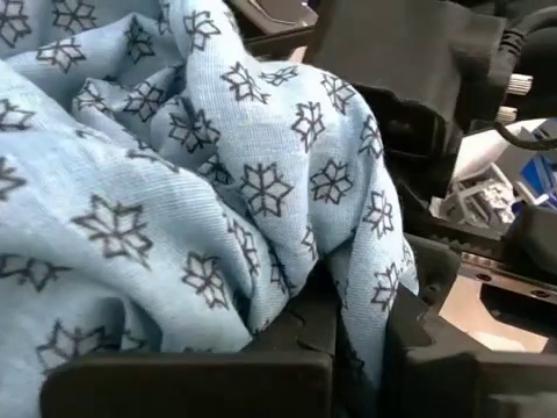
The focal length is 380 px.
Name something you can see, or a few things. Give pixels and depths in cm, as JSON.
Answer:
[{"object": "cloth", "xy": [359, 304], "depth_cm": 7.4}]

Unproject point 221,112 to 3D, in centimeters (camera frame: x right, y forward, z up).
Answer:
(-1.1, 7.5, 1.9)

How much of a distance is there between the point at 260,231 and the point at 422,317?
0.117 ft

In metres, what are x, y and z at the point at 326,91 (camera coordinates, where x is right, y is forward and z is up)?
(0.011, 0.082, 0.026)

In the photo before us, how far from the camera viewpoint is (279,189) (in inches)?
2.95

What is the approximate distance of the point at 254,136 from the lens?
0.244ft

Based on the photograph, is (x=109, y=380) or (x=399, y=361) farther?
(x=399, y=361)

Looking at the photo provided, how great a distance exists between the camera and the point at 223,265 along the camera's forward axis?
6.9 centimetres

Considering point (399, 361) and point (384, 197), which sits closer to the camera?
point (399, 361)

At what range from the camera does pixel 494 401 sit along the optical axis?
0.112ft

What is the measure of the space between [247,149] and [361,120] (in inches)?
1.07

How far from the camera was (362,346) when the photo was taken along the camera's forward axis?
0.075 metres

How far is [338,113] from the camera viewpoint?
0.271 feet

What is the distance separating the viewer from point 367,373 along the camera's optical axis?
0.247ft

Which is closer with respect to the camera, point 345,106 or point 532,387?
point 532,387

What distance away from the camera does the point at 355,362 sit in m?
0.074

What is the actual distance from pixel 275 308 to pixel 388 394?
0.026 meters
